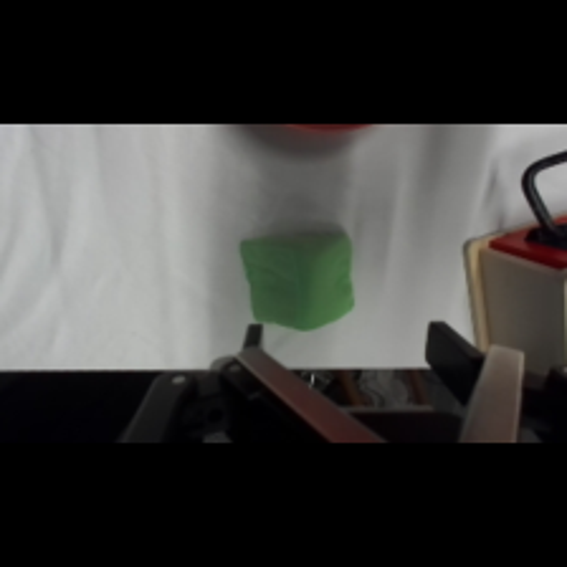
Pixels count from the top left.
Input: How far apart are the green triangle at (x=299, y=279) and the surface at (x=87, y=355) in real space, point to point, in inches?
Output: about 9.2 in
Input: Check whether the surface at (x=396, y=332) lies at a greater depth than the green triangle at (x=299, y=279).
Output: yes
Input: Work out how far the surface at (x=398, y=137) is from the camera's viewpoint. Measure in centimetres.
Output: about 26.0 cm
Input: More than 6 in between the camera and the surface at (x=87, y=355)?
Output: yes
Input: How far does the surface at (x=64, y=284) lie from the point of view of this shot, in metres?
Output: about 0.287 m
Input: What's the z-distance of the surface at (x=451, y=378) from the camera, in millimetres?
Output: about 126 mm
